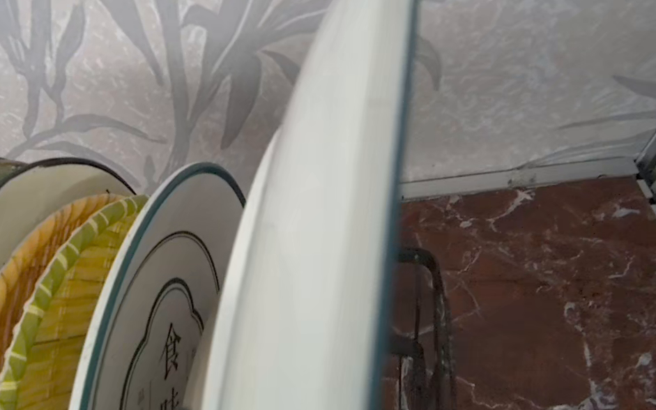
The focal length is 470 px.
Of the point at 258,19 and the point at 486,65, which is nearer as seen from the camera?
the point at 258,19

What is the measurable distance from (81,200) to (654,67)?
1.752ft

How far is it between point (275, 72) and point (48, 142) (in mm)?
287

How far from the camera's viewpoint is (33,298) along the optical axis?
158 millimetres

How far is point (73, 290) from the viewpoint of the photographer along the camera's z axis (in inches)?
6.95

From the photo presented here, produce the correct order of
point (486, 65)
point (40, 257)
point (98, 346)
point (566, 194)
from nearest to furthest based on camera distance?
point (98, 346) < point (40, 257) < point (486, 65) < point (566, 194)

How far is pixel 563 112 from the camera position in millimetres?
562

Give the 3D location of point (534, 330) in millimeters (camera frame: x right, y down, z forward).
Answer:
(188, 110, 524)

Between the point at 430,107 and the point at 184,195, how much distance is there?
0.385 m

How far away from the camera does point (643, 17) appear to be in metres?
0.470

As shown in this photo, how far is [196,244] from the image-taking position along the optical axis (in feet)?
0.775

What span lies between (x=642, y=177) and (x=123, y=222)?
59.6 cm

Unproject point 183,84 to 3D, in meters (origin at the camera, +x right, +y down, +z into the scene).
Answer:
(-0.150, -0.116, 0.461)

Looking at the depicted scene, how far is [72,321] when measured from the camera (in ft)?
0.576

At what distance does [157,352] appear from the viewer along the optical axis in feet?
0.673

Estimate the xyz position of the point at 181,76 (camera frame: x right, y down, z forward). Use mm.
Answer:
(-150, -122, 453)

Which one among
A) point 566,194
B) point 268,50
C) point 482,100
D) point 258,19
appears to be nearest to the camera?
point 258,19

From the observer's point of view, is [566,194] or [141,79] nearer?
[141,79]

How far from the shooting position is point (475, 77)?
507 mm

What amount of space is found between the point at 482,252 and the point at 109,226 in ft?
1.465

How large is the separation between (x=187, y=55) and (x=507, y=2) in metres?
0.285

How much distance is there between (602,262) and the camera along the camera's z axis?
0.554 m

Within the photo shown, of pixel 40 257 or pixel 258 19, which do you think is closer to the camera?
pixel 40 257
